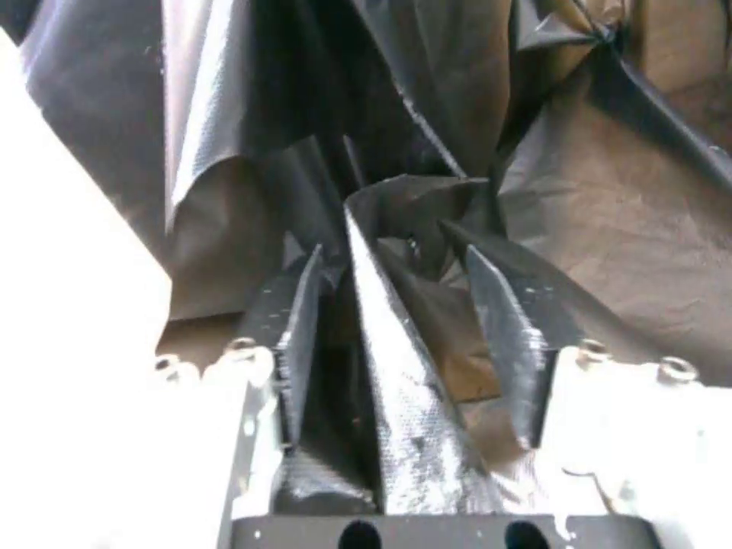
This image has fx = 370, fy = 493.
(1) Not the pixel distance, the real one: how far is the spot at pixel (80, 313) from the spot at pixel (80, 380)?
[A] 4.0 centimetres [B] 6.9 centimetres [C] 2.3 centimetres
Solution: [A] 4.0 centimetres
(2) Not the pixel distance, the real one: how far is the spot at pixel (30, 419) from the spot at pixel (105, 257)?
[A] 23.0 centimetres [B] 6.1 centimetres [C] 14.7 centimetres [D] 9.5 centimetres
Solution: [D] 9.5 centimetres
(3) Not the pixel distance, the real one: how far is the spot at pixel (133, 300) from the spot at pixel (38, 422)?
[A] 30.9 centimetres [B] 16.0 centimetres [C] 59.7 centimetres [D] 8.3 centimetres
Solution: [D] 8.3 centimetres
